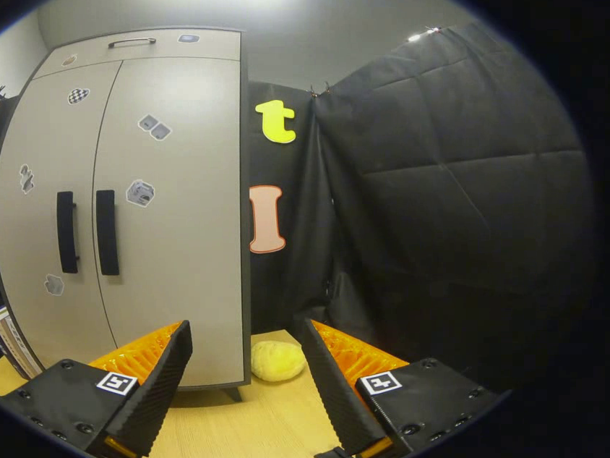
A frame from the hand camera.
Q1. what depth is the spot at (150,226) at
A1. 26.0 cm

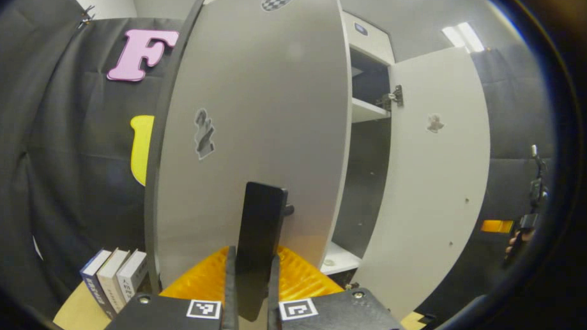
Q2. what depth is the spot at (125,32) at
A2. 41.0 cm

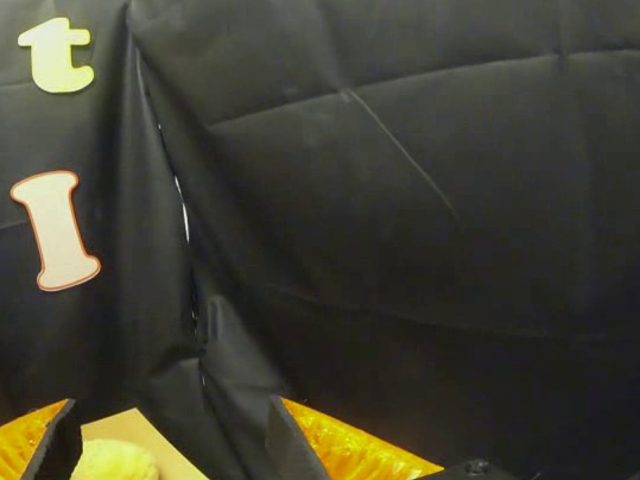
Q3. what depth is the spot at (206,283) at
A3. 98.1 cm

